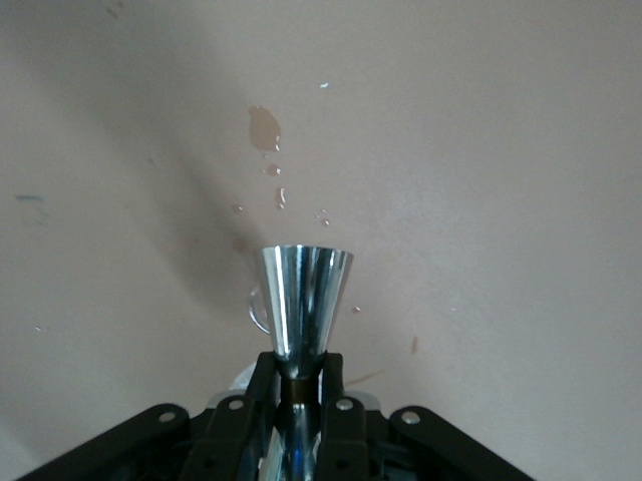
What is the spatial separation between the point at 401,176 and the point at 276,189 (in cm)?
10.2

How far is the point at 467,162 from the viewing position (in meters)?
0.315

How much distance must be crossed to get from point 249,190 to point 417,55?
0.535ft

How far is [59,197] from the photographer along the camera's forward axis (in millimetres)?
304

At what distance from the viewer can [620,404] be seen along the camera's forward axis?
42.2cm

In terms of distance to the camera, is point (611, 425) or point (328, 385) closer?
point (328, 385)

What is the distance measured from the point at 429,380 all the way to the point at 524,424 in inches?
5.17

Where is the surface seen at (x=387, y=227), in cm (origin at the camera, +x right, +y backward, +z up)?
(5.4, -33.1, 1.4)

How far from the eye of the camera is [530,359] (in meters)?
0.392

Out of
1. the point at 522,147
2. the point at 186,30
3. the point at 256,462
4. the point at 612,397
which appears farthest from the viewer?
the point at 612,397

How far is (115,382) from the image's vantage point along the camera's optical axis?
0.370 meters

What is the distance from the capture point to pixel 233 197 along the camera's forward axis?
313 mm

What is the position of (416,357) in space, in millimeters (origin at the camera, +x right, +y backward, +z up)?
(91, -382, -111)

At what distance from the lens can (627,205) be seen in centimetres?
33.8

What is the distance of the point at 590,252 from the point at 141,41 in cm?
40.8

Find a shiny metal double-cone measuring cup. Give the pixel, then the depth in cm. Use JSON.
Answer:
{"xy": [303, 301], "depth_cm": 13.9}

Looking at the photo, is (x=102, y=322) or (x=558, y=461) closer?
(x=102, y=322)

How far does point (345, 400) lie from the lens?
0.121m
